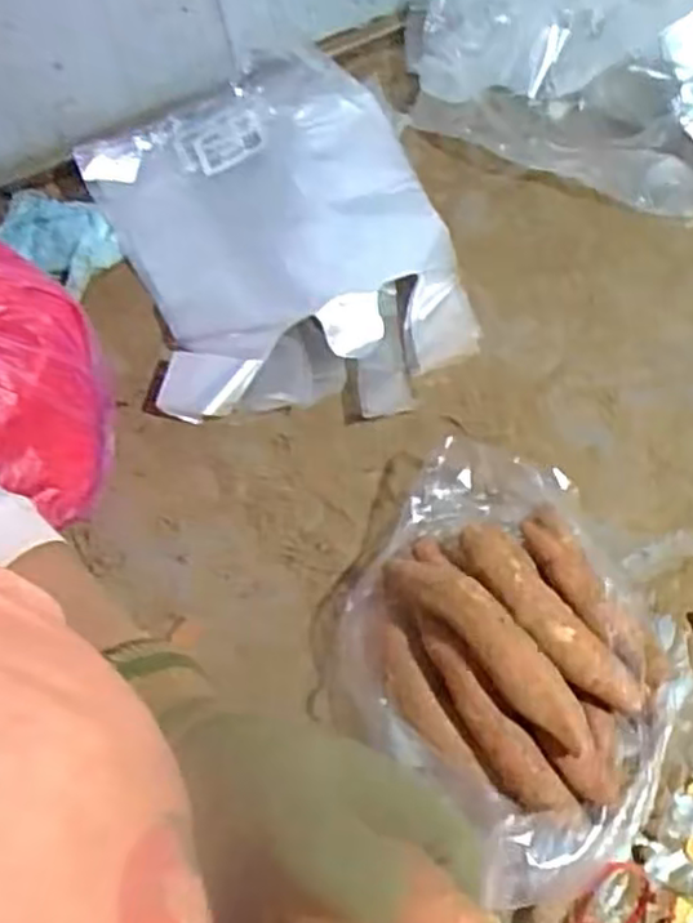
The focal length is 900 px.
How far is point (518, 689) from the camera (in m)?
0.52
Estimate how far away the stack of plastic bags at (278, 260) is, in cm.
72.6
